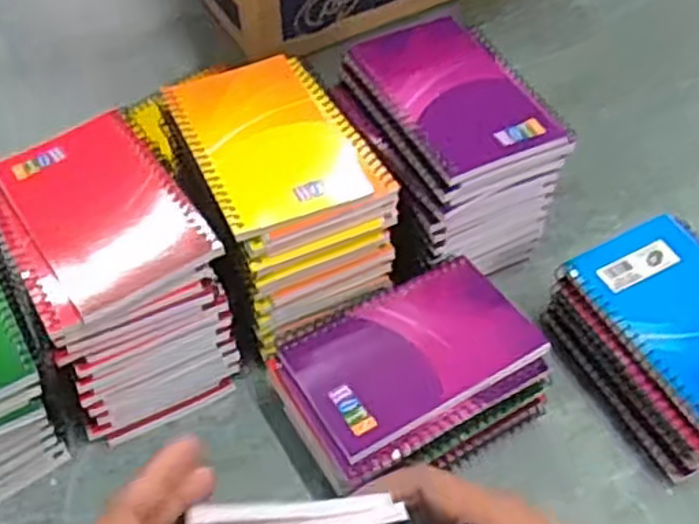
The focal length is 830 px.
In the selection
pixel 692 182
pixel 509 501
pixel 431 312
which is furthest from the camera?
pixel 692 182

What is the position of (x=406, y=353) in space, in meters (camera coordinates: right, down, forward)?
(0.032, 0.051, 0.464)

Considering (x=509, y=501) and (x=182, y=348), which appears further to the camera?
(x=182, y=348)

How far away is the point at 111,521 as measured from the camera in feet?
0.996

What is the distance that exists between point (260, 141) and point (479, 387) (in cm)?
18.6

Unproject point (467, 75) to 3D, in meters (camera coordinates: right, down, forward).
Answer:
(0.074, -0.116, 0.521)

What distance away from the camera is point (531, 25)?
74.5 cm

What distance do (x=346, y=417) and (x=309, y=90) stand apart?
8.04 inches

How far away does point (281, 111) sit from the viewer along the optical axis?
0.499m

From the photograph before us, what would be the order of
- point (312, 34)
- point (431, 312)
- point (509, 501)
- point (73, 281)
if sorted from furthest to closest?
point (312, 34) → point (431, 312) → point (73, 281) → point (509, 501)

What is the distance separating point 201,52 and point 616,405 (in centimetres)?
47.7

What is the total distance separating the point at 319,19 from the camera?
2.301ft

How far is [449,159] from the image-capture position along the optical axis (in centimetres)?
47.8

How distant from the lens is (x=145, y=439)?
49.5 cm

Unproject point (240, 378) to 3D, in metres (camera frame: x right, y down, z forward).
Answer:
(-0.068, 0.073, 0.522)

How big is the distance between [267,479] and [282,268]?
0.399 ft

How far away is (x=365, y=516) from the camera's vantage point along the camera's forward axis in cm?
33.6

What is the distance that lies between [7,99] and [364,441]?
440 millimetres

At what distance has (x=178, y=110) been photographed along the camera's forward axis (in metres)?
0.501

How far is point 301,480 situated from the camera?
479 mm

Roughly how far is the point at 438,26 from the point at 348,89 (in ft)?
0.255

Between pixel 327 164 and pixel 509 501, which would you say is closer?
pixel 509 501

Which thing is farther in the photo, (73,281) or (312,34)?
(312,34)
